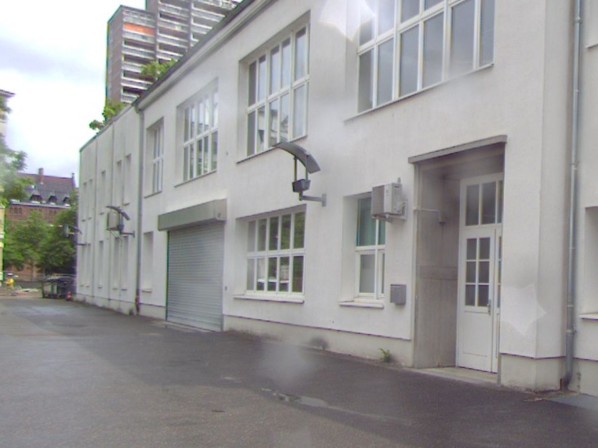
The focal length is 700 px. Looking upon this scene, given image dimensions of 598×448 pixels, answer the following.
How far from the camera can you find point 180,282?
2508cm

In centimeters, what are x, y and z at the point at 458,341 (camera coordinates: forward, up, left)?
(1197, -198, -278)

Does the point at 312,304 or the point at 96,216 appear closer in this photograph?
the point at 312,304

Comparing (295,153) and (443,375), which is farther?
(295,153)

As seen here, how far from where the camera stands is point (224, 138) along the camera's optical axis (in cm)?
2136

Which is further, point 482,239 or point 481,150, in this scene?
point 482,239

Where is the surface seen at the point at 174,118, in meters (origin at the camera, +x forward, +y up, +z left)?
(26.86, 3.59, 4.32)

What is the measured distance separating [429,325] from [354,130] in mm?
4223

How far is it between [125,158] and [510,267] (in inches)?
1057

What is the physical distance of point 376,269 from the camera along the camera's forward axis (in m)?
13.8

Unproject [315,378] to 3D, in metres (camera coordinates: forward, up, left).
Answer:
(10.38, -2.20, -0.24)

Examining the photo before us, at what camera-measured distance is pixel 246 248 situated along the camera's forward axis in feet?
67.3

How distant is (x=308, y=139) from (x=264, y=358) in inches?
208

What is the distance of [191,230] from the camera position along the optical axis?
949 inches

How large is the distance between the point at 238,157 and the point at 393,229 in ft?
27.7

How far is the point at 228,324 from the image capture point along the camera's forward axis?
20.6 metres

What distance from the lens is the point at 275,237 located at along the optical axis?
1845 centimetres

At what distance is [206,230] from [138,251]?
364 inches

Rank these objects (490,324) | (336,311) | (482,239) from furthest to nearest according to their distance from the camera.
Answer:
1. (336,311)
2. (482,239)
3. (490,324)

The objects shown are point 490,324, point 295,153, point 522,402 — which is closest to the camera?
point 522,402

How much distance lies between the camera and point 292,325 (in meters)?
16.5

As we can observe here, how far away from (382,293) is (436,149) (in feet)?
9.58

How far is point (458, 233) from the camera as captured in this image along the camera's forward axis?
12.2m
